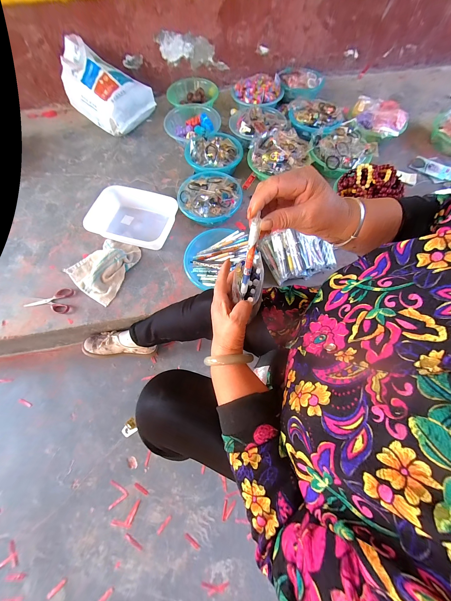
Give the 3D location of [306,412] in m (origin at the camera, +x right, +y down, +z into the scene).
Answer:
(0.082, 0.113, 0.212)

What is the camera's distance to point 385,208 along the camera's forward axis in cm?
27.3

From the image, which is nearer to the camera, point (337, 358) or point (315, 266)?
point (337, 358)

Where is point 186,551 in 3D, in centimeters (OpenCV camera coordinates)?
(-10.9, 70.9, 59.2)

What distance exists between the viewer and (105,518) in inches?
24.12

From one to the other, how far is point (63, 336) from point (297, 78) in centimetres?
153.3

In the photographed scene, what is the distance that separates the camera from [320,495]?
0.192 metres

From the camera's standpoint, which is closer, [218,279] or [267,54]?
[218,279]

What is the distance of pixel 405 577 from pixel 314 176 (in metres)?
0.302

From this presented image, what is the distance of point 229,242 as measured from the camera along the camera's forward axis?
26.70 inches

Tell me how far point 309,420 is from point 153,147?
1206mm

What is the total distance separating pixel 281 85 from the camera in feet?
3.301

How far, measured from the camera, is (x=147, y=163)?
936 millimetres

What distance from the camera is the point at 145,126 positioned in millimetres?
1044

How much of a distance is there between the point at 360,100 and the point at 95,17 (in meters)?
1.191

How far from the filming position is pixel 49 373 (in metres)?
0.776

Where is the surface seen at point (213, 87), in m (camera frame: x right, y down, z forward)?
(-0.061, -1.106, 1.090)

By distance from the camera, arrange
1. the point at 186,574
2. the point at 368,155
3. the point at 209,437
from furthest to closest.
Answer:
the point at 368,155
the point at 186,574
the point at 209,437

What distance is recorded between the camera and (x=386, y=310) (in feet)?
0.645

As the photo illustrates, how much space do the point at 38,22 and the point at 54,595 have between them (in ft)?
6.538

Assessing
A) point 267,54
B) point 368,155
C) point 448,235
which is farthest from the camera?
point 267,54

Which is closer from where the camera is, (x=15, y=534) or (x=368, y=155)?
(x=15, y=534)

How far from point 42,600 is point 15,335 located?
0.704 m
